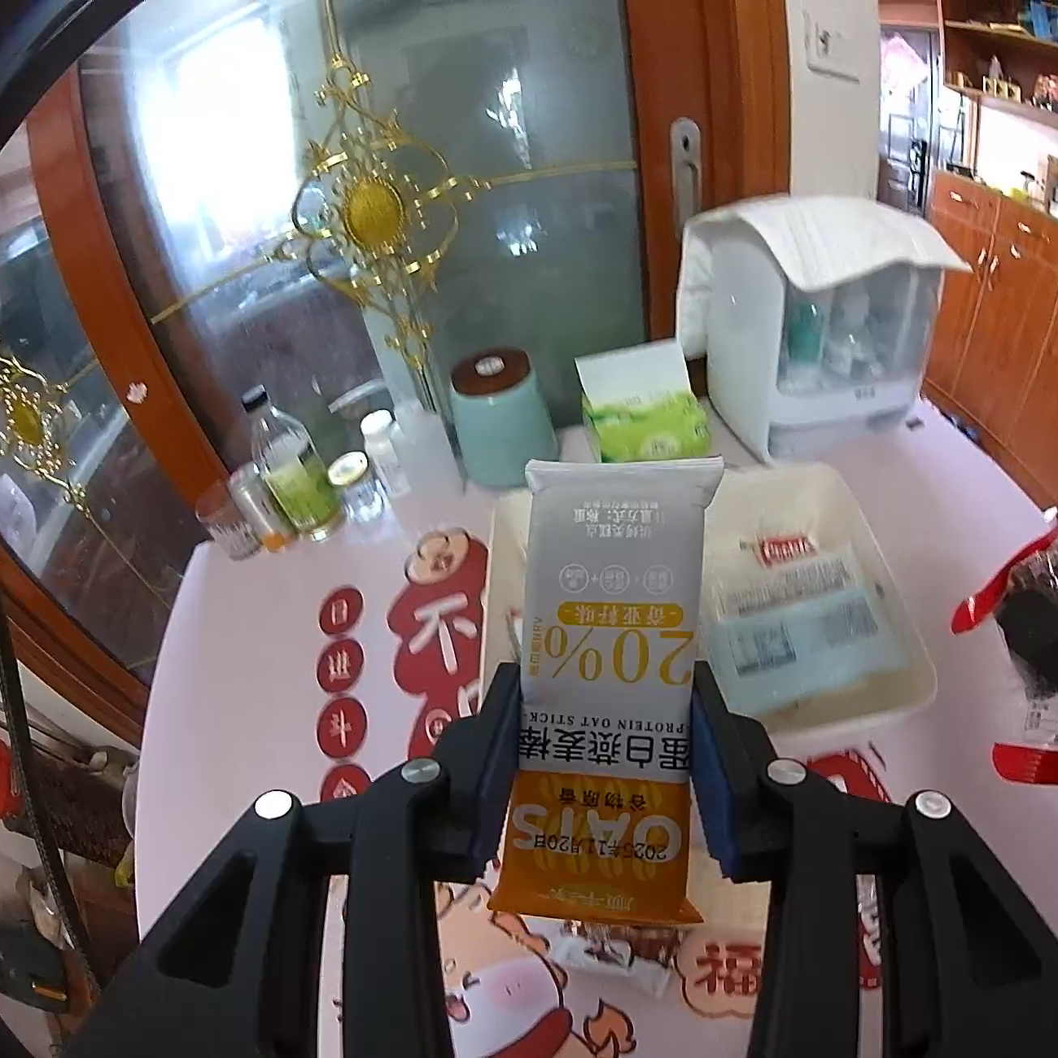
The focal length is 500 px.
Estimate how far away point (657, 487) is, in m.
0.111
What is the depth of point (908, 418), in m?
0.591
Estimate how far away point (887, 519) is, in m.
0.476
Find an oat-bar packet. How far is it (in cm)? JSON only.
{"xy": [596, 846], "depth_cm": 9.3}
